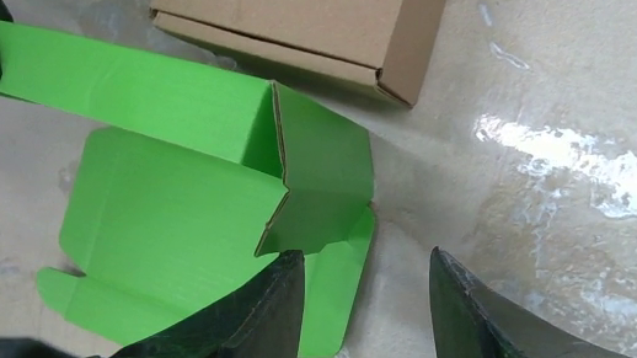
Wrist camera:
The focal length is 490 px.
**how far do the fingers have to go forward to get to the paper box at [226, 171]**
Approximately 2.7 inches.

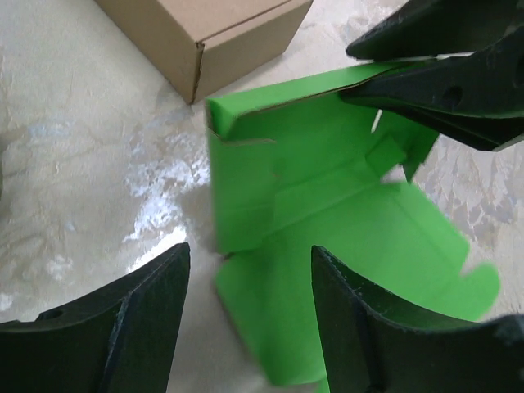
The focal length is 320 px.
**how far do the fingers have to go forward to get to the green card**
Approximately 2.5 inches.

